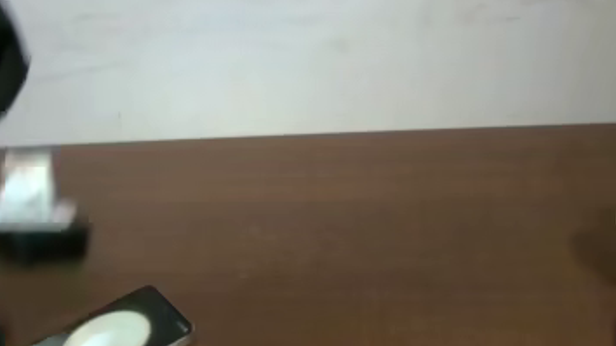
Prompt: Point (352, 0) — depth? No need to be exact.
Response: about 56 cm

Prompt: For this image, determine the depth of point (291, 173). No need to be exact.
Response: about 56 cm

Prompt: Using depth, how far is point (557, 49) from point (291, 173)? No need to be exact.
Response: about 29 cm

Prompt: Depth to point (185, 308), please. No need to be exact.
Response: about 39 cm

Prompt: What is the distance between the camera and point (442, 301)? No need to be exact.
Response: about 36 cm

